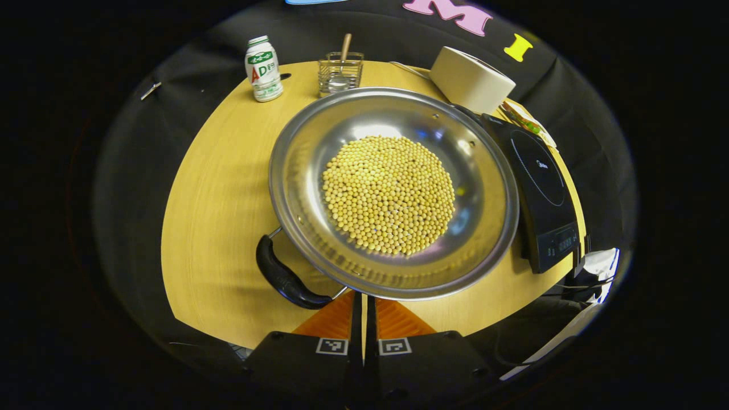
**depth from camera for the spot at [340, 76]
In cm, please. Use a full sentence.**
In camera coordinates, the spot at [340, 76] has a depth of 24.8 cm.

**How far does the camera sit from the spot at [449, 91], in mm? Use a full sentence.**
The camera sees the spot at [449, 91] at a depth of 331 mm.

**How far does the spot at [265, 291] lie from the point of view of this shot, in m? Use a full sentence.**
The spot at [265, 291] is at a depth of 0.166 m.

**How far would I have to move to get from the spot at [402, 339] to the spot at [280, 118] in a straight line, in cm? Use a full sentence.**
A string stretched from the spot at [402, 339] to the spot at [280, 118] would measure 36.3 cm.

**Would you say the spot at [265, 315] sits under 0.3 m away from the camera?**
Yep.

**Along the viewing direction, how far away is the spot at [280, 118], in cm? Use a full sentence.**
From the lens, the spot at [280, 118] is about 26.2 cm away.

